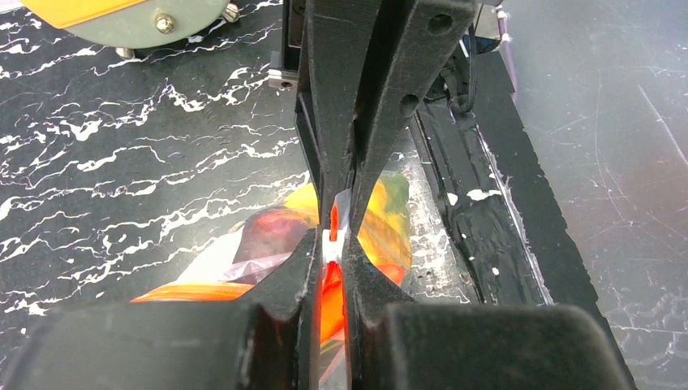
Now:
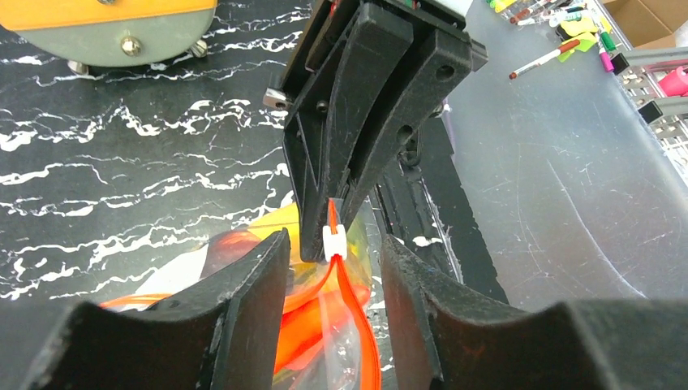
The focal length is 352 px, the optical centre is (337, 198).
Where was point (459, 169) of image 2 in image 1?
[521, 110]
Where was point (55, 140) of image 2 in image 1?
[117, 125]
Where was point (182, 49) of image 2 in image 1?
[214, 17]
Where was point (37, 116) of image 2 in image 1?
[100, 105]
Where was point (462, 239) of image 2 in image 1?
[524, 189]
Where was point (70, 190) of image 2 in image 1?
[136, 171]
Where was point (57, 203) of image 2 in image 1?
[126, 184]
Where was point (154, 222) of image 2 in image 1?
[209, 195]
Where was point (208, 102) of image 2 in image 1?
[246, 69]
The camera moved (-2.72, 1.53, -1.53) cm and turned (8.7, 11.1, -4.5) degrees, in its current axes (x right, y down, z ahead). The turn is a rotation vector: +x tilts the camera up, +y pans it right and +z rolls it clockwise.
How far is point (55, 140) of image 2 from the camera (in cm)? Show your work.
Match in image 1: (117, 125)
Lens distortion: small
With the camera's turn undone = (117, 125) rotated by (-8.7, -11.1, 4.5) degrees = (21, 151)
Shift in x = 21 - 55 = -34 px
Pixels from centre = 21 - 337 = -316 px
Depth = (focal length * move right - pixels from centre * move ahead) / shift = (352 * (-2.72) - (-316) * (-1.53)) / (-34) = (-957.44 - 483.48) / (-34) = -1440.92 / (-34) = 42.4 cm
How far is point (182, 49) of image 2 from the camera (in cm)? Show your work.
Match in image 1: (214, 17)
Lens distortion: small
With the camera's turn undone = (214, 17) rotated by (-8.7, -11.1, 4.5) degrees = (156, 57)
Shift in x = 156 - 182 = -26 px
Pixels from centre = 156 - 337 = -181 px
Depth = (focal length * move right - pixels from centre * move ahead) / shift = (352 * (-2.72) - (-181) * (-1.53)) / (-26) = (-957.44 - 276.93) / (-26) = -1234.37 / (-26) = 47.5 cm
